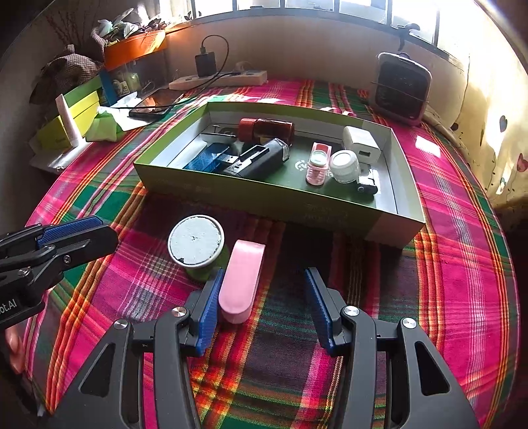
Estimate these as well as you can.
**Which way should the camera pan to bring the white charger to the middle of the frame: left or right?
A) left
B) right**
B)

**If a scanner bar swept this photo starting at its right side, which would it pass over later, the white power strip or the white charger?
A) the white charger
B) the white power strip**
B)

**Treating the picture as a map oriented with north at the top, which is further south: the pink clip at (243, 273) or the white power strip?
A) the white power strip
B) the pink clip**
B)

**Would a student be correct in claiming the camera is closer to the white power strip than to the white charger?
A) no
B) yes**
A)

